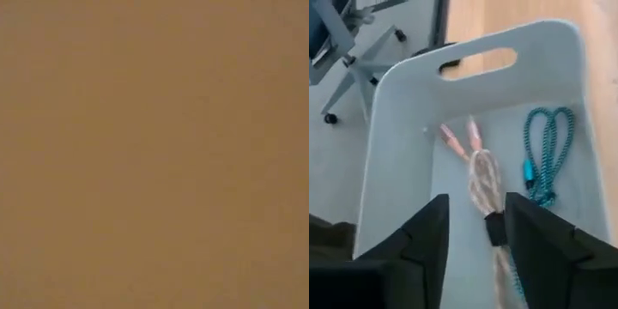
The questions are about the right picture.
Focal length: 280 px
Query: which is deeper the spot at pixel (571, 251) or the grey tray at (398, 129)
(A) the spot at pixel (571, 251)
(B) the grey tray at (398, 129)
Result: B
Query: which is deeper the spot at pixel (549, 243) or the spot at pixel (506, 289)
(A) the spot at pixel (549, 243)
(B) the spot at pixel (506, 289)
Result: B
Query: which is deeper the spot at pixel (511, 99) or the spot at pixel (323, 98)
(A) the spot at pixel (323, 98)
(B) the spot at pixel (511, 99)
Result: A
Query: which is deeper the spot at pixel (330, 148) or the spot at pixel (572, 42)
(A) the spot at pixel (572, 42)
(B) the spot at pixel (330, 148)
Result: B
